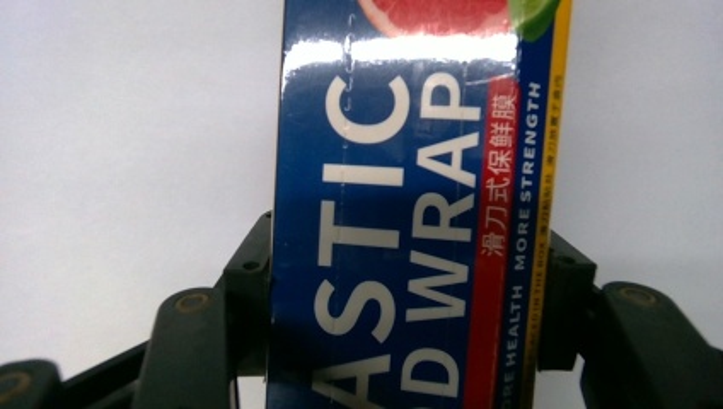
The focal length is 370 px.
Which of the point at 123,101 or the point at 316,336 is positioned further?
the point at 123,101

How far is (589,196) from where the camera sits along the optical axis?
0.121 metres

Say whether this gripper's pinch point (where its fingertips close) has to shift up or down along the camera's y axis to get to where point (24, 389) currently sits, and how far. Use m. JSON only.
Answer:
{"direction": "down", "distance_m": 0.018}

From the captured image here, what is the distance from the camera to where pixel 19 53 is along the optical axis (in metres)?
0.128

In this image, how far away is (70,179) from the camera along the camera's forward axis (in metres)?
0.132

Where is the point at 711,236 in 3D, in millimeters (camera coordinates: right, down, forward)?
(114, 10, 119)

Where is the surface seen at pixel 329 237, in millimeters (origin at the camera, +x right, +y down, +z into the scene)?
(-5, 5, 61)

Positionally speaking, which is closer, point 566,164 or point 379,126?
point 379,126

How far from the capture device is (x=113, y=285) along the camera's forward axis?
0.134 m

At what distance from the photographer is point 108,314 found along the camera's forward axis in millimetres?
135

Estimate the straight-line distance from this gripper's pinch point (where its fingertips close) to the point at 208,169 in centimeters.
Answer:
6.6

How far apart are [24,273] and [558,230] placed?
0.629 ft

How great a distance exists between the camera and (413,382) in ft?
0.204

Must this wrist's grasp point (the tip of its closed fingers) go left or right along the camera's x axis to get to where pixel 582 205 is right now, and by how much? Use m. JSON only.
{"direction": "right", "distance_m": 0.064}

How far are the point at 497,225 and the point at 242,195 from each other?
3.68 inches

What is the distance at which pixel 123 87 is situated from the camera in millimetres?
127

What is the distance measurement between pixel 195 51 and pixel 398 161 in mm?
101

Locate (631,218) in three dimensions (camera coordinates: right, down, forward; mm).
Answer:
(89, 4, 120)

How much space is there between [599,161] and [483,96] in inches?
3.42

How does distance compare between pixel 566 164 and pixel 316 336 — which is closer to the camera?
pixel 316 336

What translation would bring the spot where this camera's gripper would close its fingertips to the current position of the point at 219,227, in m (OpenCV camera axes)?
(-0.058, -0.001, 0.016)

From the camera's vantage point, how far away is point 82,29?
126 mm

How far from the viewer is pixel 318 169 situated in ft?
0.198

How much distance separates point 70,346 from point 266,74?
12.4cm
